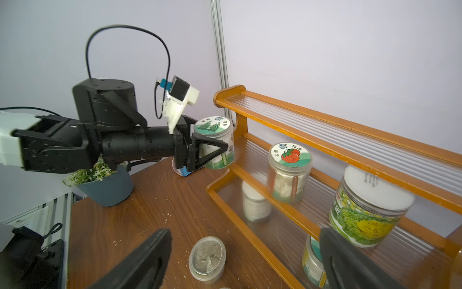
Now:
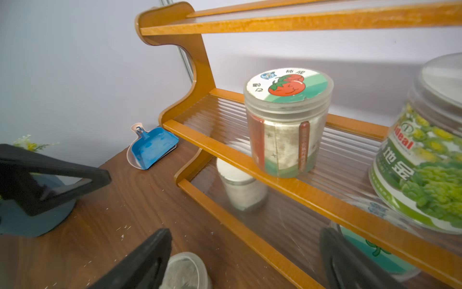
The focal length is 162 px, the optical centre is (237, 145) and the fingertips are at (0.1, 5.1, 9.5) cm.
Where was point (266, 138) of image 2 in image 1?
[276, 179]
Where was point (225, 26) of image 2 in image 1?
[264, 121]
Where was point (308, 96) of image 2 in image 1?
[299, 165]
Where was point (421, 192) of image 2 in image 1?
[343, 221]
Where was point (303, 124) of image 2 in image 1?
[295, 177]
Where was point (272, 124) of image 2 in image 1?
[280, 174]
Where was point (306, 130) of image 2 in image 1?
[296, 180]
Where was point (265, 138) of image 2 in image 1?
[275, 179]
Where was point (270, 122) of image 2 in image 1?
[279, 173]
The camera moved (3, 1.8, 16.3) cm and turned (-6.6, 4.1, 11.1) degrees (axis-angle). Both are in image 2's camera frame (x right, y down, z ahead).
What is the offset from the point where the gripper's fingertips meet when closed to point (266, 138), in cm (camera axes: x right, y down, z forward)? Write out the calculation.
Same point in image 1: (276, 179)
Lens distortion: small, but non-square pixels can throw off triangulation
Depth by eye ~ 16.2 cm
Right of the camera = (x - centre x) * depth / focal length = (266 - 237) * 16.2 / 162 = 2.9 cm
Down from the camera = (y - centre y) * depth / focal length = (138 - 145) * 16.2 / 162 = -0.7 cm
From the fingertips = (right, down, depth) - fingertips = (2.9, -0.7, 16.2) - (0.1, 5.1, 9.5) = (2.8, -5.8, 6.7) cm
Between the fingers? no
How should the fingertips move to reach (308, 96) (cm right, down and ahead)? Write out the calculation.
Same point in image 1: (299, 165)
Lens distortion: small, but non-square pixels can throw off triangulation
Depth by eye ~ 14.5 cm
Right of the camera ~ 6.3 cm
Down from the camera ~ -4.1 cm
From the fingertips = (right, down, depth) - fingertips = (6.3, -4.1, 14.5) - (0.1, 5.1, 9.5) = (6.2, -9.2, 5.0) cm
Between the fingers? no
